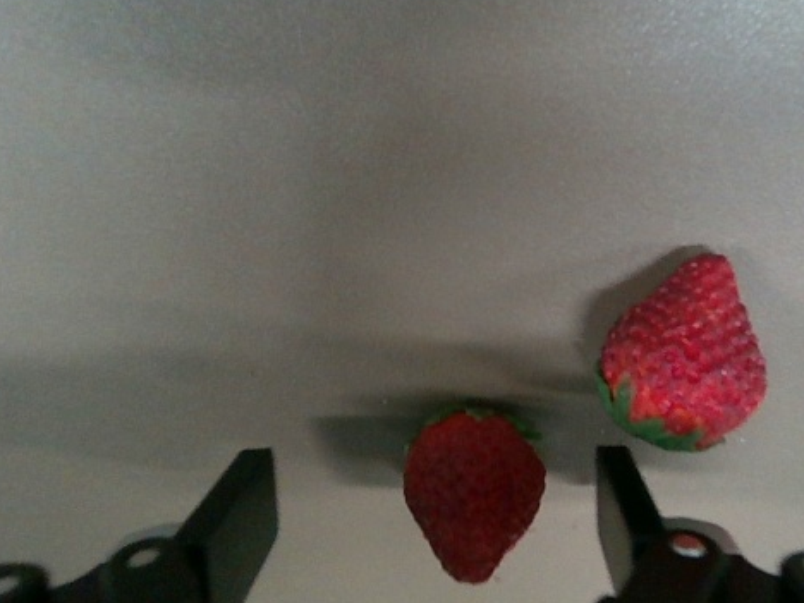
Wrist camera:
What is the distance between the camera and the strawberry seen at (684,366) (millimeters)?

121 millimeters

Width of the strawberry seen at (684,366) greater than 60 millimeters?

no

